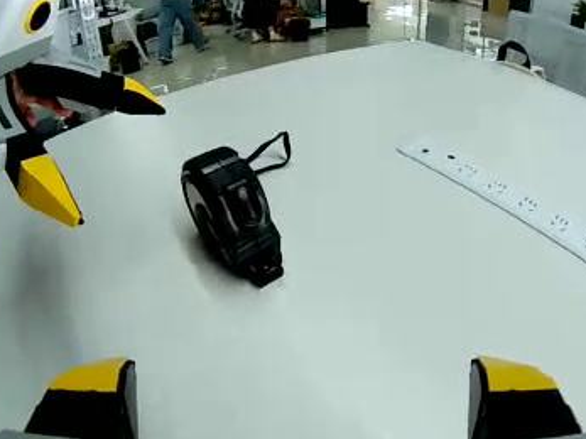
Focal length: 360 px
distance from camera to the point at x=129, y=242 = 32.1cm.
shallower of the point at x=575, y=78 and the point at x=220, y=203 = The point at x=220, y=203.
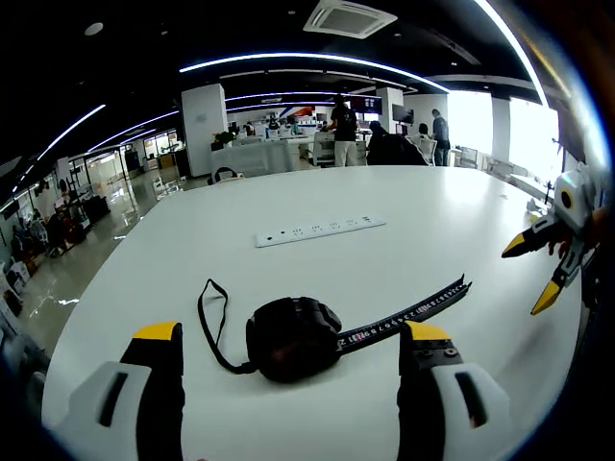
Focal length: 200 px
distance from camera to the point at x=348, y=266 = 32.5cm.
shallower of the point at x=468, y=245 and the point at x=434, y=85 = The point at x=468, y=245.
